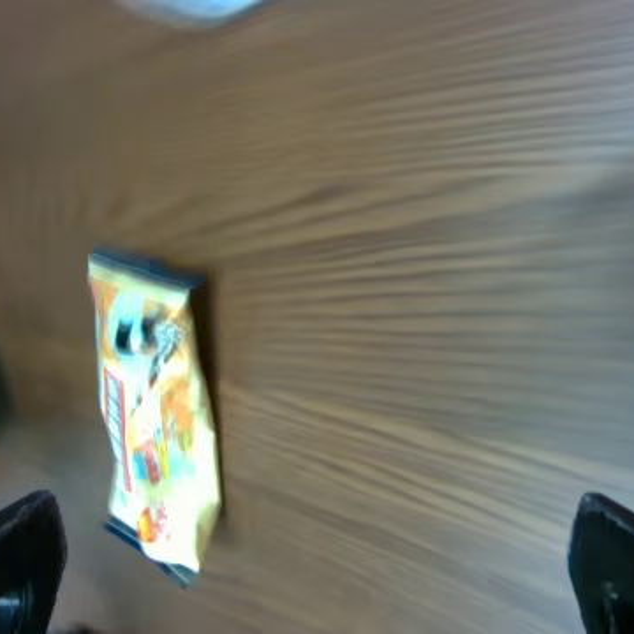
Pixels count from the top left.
Is the packet at <164, 502> leftwards compared to the claw? Yes or no? yes
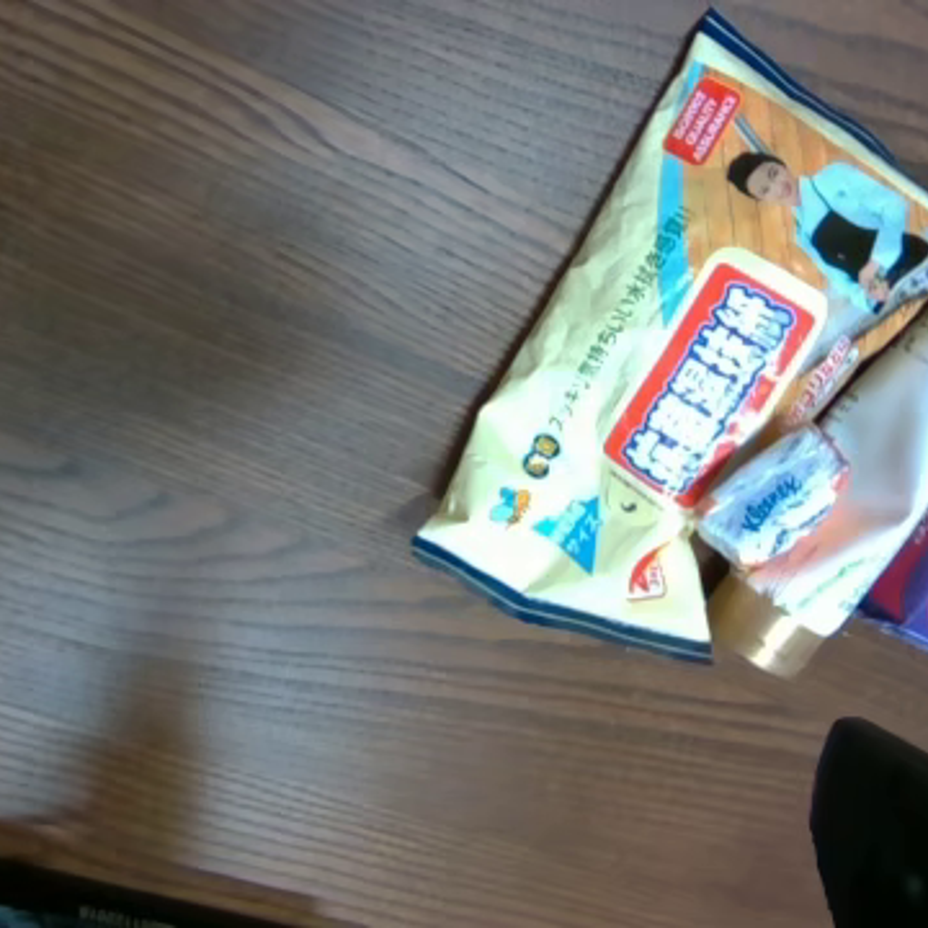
Is the foil snack pouch at <766, 256> leftwards compared to the claw? Yes or no? no
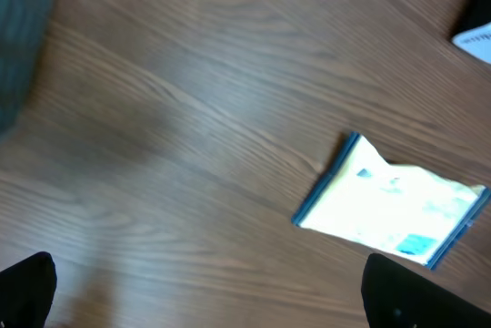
Is the glossy plastic liner pack at <382, 204> leftwards compared to the claw? Yes or no? no
